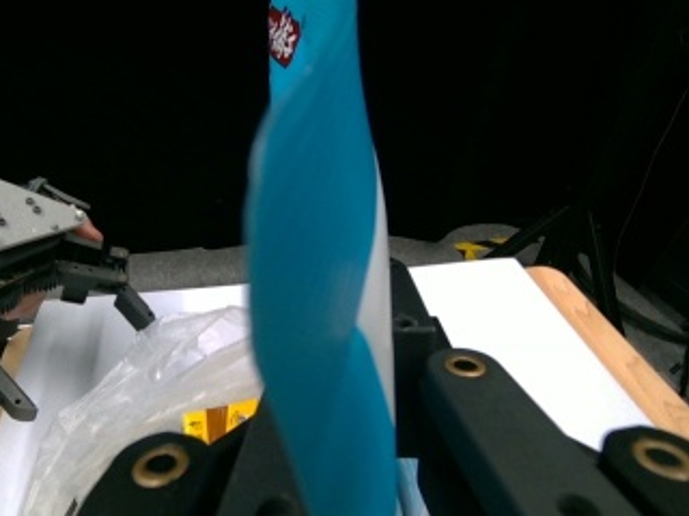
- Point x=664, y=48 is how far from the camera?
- about 111.1 cm
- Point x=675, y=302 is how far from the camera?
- about 148.4 cm
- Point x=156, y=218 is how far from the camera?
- about 115.3 cm
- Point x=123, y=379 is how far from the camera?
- about 30.5 cm
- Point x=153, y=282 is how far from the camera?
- about 117.5 cm
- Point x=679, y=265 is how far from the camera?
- about 143.4 cm
